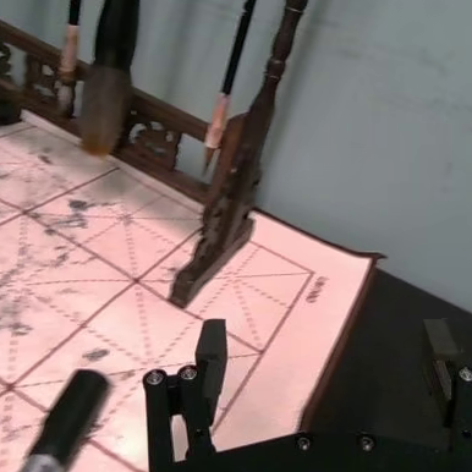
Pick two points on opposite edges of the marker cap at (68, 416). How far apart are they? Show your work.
Physical size ≈ 2.0 cm
Edges: (51, 407), (88, 428)
Size in pixels = √((88 − 51)² + (428 − 407)²) = 43 px
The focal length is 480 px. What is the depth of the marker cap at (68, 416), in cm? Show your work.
Depth = focal length × physical size / size in pixels = 480 × 2.0 / 43 = 22.3 cm
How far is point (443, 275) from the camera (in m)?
0.431
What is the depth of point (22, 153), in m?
0.406
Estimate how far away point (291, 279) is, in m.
0.381
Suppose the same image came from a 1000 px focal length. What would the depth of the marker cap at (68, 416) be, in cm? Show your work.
Depth = focal length × physical size / size in pixels = 1000 × 2.0 / 43 = 46.5 cm
